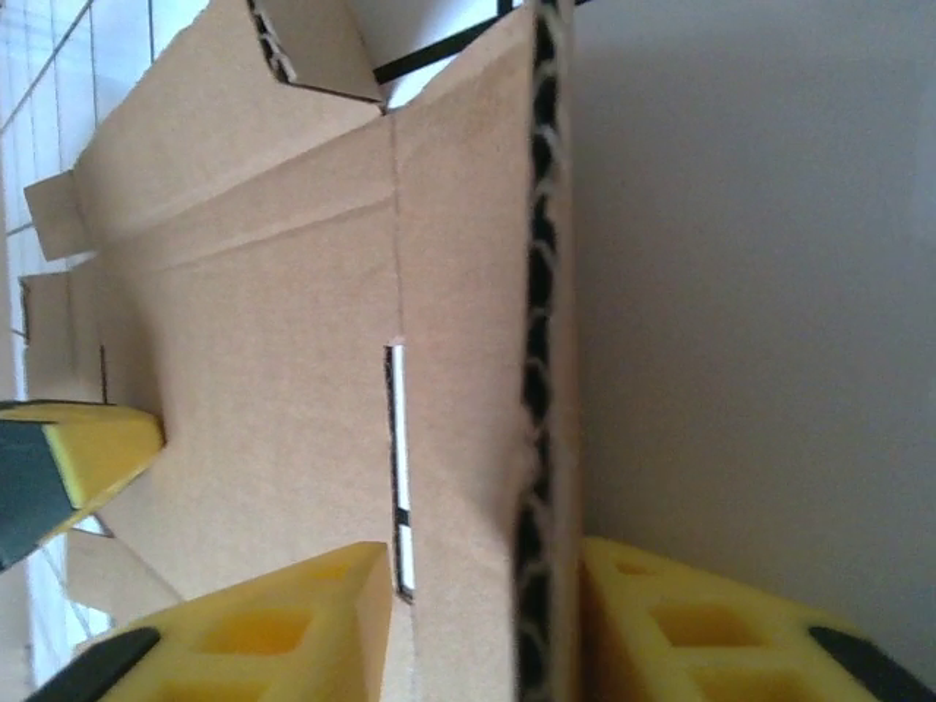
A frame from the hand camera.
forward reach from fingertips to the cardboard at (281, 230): 0.09 meters
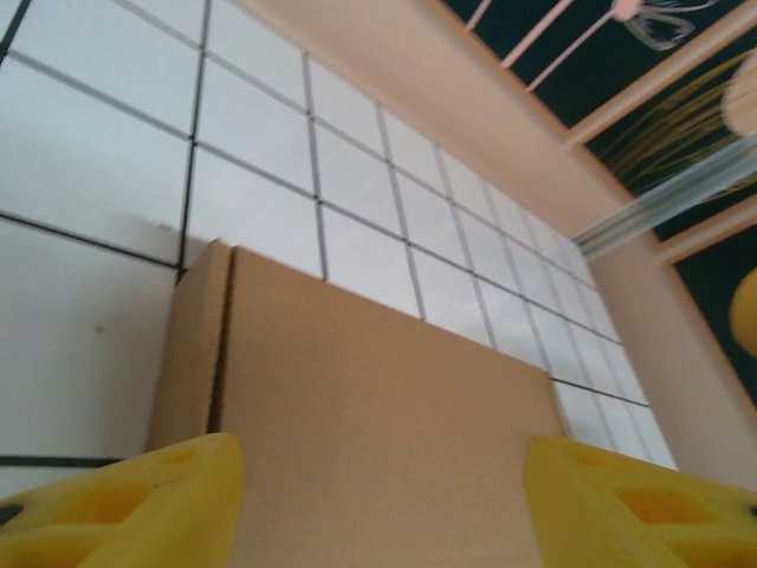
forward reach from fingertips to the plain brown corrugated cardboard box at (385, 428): 0.10 meters
